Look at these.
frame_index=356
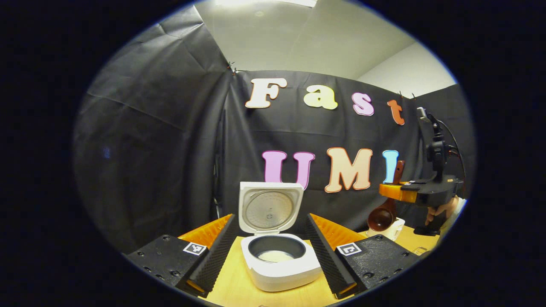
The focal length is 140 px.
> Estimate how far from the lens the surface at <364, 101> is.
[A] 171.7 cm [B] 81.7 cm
[B]
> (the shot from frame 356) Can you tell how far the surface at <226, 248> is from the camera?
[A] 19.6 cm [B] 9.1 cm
[B]
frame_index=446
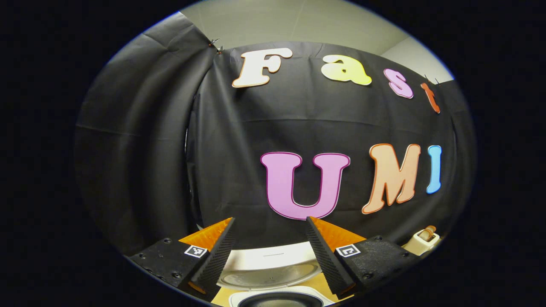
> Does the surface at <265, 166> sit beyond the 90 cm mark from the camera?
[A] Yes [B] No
[B]
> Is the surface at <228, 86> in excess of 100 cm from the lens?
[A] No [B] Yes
[A]
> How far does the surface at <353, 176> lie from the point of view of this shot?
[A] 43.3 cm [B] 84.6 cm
[A]
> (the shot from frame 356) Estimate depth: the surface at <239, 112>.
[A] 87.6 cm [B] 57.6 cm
[A]
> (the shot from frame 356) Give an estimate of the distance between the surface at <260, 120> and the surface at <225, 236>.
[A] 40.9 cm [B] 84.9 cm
[B]
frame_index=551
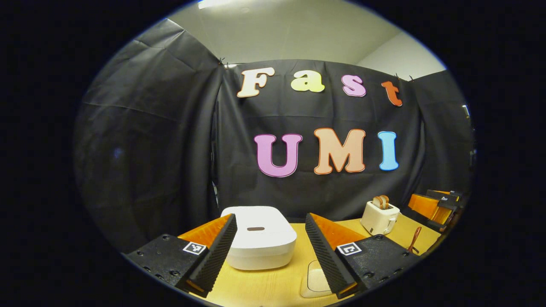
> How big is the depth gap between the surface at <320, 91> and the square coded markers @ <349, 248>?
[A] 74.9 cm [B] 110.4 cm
[A]
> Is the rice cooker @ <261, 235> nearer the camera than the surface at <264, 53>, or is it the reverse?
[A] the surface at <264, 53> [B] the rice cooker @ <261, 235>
[B]
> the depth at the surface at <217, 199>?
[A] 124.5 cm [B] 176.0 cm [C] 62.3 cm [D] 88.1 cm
[D]
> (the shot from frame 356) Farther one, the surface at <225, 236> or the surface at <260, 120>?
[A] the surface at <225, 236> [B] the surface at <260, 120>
[B]
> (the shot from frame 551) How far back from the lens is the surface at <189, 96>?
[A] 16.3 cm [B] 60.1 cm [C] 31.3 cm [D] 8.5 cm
[B]
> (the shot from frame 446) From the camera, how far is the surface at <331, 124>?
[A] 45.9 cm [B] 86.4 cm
[A]
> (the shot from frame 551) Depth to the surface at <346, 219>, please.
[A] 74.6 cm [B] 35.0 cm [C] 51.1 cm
[A]
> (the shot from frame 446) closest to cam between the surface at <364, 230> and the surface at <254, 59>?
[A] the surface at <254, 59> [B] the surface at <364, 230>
[B]
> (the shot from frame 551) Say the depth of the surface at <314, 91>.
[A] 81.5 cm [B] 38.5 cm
[A]
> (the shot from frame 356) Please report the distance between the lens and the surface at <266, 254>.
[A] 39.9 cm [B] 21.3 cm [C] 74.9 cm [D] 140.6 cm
[A]
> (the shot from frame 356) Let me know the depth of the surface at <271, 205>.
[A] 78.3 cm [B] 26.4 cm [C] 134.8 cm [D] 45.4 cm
[D]
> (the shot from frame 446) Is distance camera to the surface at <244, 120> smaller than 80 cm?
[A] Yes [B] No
[A]
